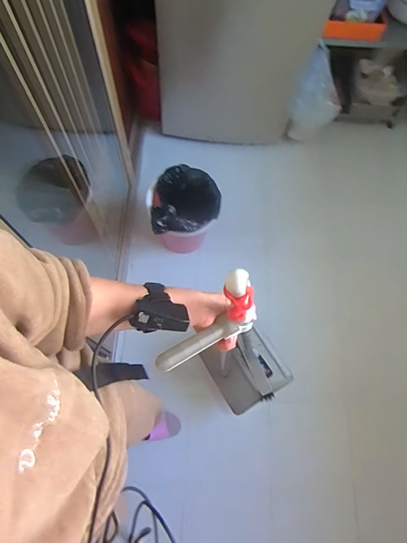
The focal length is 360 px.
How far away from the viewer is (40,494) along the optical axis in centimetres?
27.2

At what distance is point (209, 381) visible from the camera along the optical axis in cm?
127.8

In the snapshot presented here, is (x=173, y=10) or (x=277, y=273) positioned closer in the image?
(x=173, y=10)

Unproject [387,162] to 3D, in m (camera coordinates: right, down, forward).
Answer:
(0.841, -0.499, 1.640)

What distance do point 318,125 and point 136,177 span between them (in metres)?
0.819

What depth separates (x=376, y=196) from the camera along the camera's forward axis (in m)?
1.653

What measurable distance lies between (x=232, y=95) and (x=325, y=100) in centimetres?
43.8

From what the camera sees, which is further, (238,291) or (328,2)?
(328,2)

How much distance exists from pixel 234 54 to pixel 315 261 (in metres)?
1.013

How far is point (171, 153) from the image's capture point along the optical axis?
1.557m

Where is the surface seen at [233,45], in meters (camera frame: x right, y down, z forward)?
(0.103, -0.774, 1.230)

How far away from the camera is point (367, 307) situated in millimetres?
1814

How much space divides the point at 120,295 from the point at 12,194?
1167 millimetres

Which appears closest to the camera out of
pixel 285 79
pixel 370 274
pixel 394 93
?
pixel 285 79

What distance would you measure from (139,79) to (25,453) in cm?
149.5

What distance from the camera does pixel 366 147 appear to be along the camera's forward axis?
1679 millimetres

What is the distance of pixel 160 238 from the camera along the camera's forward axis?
1.497 meters

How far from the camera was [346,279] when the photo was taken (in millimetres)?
1825

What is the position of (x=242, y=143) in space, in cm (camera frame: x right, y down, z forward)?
(17.8, -58.8, 164.6)

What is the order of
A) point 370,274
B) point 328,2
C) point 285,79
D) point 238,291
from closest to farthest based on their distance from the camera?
point 238,291
point 328,2
point 285,79
point 370,274

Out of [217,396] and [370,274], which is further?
[370,274]

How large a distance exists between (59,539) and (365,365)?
1766mm

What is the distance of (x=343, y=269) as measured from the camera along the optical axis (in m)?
1.815
